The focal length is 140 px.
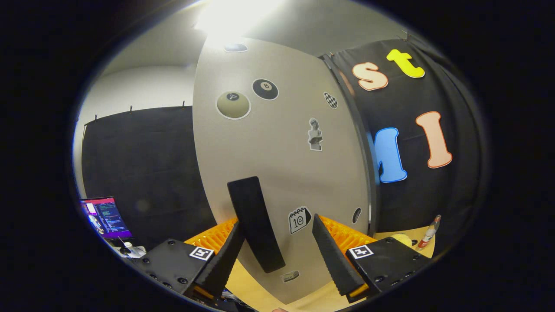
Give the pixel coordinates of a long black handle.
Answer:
(256, 223)

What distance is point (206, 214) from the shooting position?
869 millimetres

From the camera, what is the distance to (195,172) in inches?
35.86

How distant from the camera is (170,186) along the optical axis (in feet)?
2.468

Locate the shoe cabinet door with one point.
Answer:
(277, 143)

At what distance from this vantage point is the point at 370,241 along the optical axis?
0.076 m

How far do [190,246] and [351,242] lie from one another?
115 mm

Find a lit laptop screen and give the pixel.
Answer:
(106, 216)

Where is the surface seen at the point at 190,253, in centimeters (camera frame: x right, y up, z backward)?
(-5.6, -6.5, -5.5)

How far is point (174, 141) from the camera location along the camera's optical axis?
85.3 cm

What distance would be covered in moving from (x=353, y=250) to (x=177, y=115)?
1.335 metres

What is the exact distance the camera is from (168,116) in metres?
0.841

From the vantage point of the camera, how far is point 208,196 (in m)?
0.124

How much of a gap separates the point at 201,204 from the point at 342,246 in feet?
3.441

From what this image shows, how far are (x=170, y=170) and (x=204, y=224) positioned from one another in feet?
1.697

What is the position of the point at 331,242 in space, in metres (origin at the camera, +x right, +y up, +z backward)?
(0.038, -0.070, -0.087)

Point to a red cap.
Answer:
[438,218]

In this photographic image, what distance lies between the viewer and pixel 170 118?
33.46 inches
